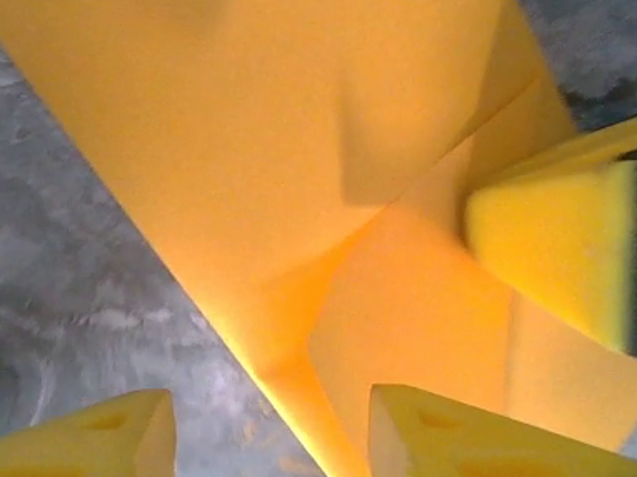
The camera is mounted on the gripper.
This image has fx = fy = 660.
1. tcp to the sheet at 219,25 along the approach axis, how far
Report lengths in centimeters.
Something like 5.2 cm.
